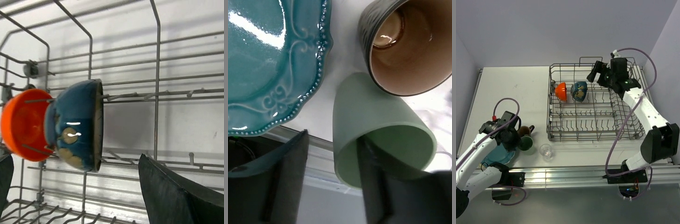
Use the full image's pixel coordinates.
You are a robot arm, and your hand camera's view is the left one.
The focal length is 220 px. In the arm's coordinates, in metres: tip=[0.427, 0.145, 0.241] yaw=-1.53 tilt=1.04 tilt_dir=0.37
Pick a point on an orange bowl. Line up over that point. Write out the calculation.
Orange bowl: at (18, 127)
Spot straight below the gripper: (148, 156)
Gap right in the image ≈ -0.163 m
Gap up in the image ≈ 0.043 m
Image right, in the arm's axes = (cos(yaw), sin(yaw)) = (cos(-1.53), sin(-1.53)) = (0.041, -0.999)
Image up, in the arm's axes = (-sin(yaw), cos(yaw)) = (0.999, 0.041)
Move = gap right × image right + gap up × image up = -0.163 × (0.041, -0.999) + 0.043 × (0.999, 0.041) = (0.036, 0.165) m
New position = tip + move = (0.427, 0.145) + (0.036, 0.165) = (0.463, 0.310) m
Length of the move = √(0.036² + 0.165²) = 0.169 m
Lined up before the move (within 0.02 m)? 0.169 ≥ 0.02, so no
